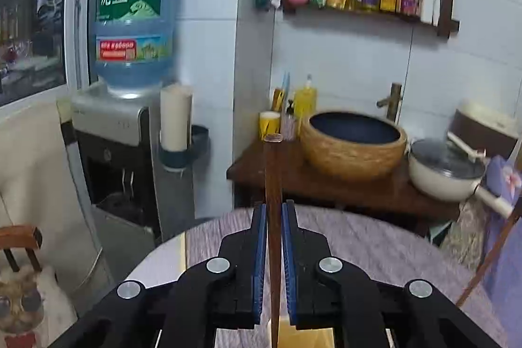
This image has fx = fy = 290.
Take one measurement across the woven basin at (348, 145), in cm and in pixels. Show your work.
True size ~ 34.8 cm
Opposite edges: (300, 134), (401, 158)
Apparent size = sqrt((401 - 300)**2 + (158 - 134)**2) = 104 px
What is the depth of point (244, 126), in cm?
105.8
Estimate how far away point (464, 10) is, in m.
0.944
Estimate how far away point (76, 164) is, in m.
0.843
